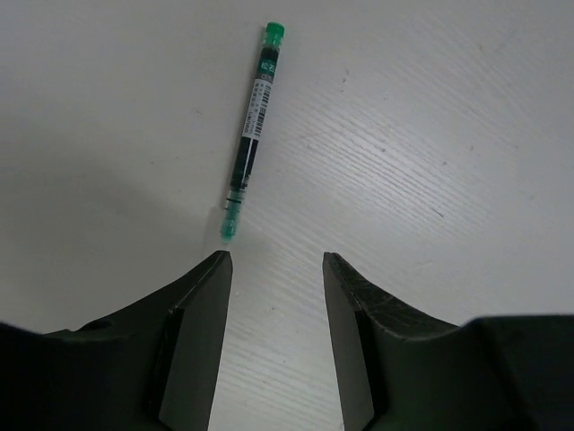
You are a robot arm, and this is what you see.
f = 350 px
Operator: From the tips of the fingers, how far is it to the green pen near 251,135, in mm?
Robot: 70 millimeters
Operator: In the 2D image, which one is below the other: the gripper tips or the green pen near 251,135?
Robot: the gripper tips
